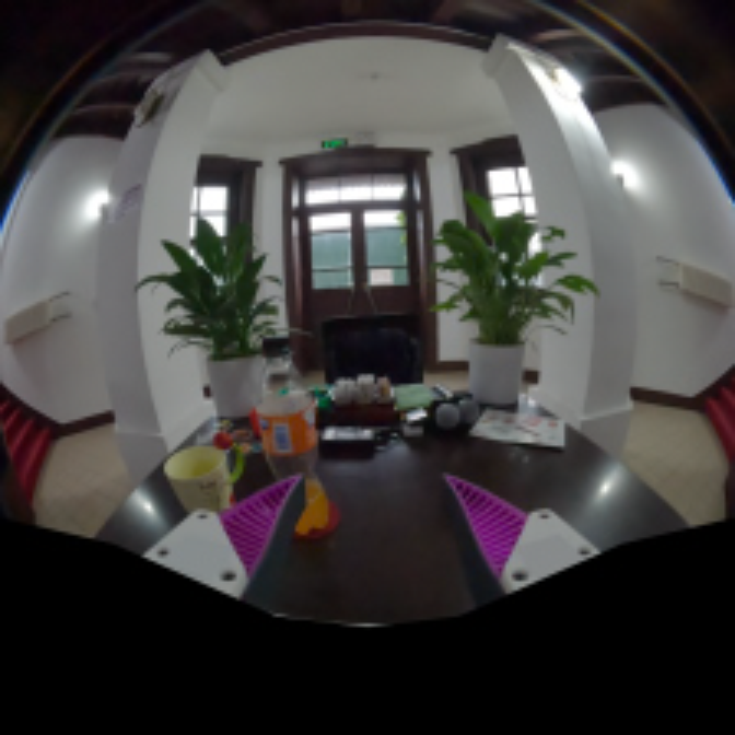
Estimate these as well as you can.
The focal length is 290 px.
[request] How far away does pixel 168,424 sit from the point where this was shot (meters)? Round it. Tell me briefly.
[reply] It's roughly 1.2 m from the lens.
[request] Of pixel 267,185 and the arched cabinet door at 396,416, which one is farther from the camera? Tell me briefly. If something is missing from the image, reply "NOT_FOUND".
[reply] NOT_FOUND
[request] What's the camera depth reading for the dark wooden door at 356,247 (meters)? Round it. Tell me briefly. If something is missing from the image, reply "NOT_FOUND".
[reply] That's 3.6 m.
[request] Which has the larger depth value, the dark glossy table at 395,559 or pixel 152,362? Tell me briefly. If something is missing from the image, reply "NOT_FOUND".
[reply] Looks like pixel 152,362.
